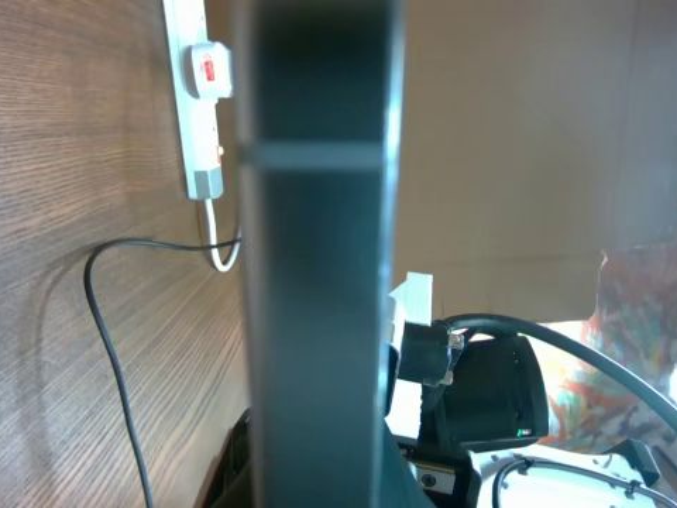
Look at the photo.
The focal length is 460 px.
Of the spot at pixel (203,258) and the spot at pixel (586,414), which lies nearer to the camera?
The spot at pixel (203,258).
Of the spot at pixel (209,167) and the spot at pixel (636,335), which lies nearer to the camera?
The spot at pixel (209,167).
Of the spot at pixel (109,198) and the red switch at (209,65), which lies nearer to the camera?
The spot at pixel (109,198).
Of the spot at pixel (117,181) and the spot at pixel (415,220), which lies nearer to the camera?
The spot at pixel (117,181).
